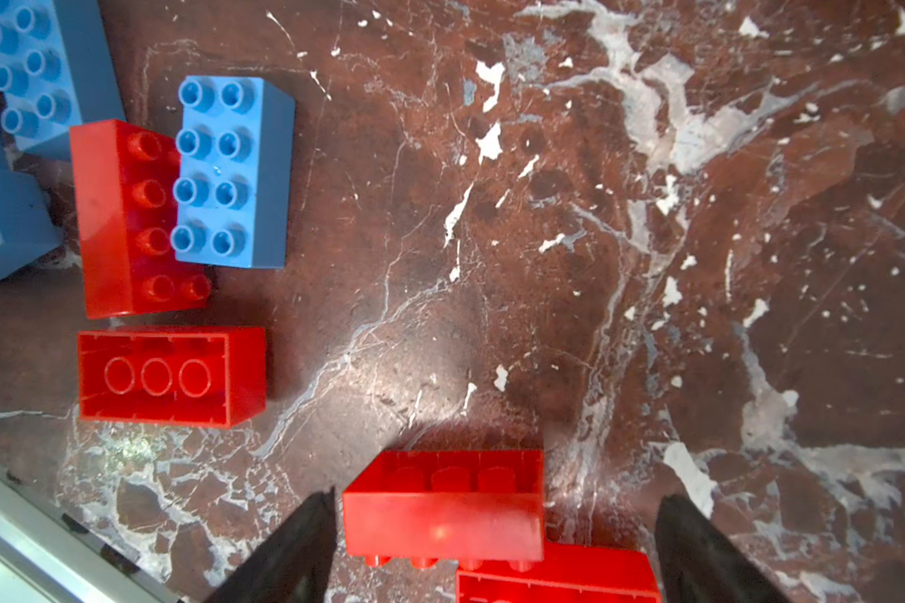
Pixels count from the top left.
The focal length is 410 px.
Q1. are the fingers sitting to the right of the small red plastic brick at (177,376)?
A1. yes

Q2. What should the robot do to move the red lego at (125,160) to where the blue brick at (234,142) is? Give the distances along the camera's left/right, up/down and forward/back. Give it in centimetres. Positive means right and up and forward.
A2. [3.5, 0.7, 0.5]

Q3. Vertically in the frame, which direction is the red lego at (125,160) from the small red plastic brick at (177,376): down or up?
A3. up

